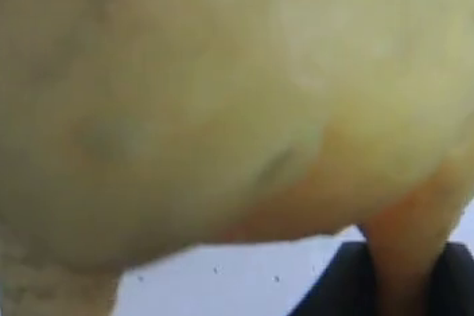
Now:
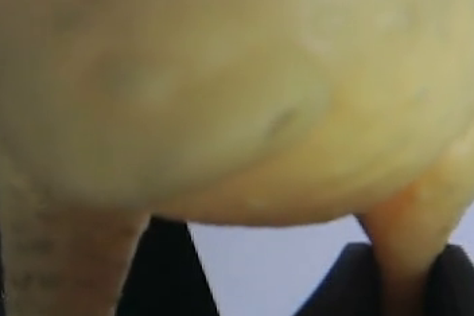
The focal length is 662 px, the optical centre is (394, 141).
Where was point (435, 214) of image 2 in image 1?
moved
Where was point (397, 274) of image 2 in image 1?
moved
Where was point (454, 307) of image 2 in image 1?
on the gripper
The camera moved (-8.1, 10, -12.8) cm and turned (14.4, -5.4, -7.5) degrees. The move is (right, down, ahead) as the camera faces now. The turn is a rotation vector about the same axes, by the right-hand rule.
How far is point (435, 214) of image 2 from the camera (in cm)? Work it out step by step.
In image 1: it moved, so can't triangulate
Estimated depth ≈ 10.4 cm
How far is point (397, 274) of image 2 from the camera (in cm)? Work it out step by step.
In image 1: it moved, so can't triangulate
Estimated depth ≈ 10.8 cm
